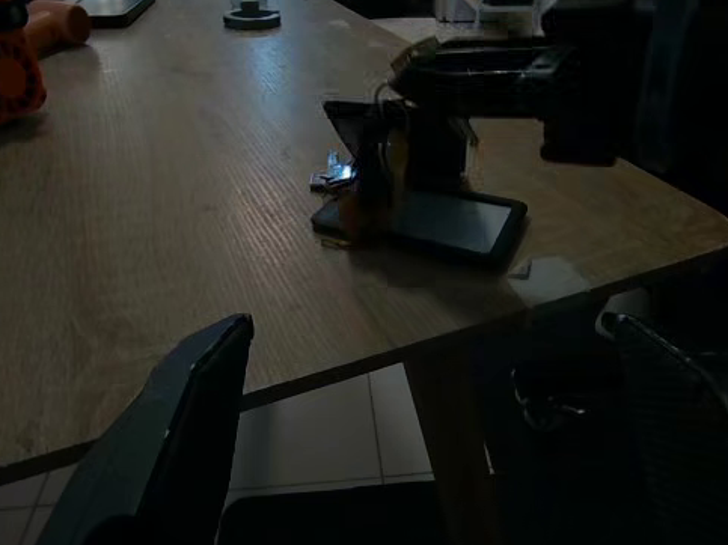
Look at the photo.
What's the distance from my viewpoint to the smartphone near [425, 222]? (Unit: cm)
Depth: 33.2 centimetres.
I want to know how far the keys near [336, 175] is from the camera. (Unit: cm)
I'd say 38.5 centimetres.
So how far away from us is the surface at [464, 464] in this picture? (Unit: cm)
That's 50.6 centimetres.
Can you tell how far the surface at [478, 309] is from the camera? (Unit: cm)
Depth: 28.2 centimetres.
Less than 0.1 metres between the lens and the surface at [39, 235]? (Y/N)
N.
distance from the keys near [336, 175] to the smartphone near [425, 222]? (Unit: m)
They're about 0.080 metres apart.
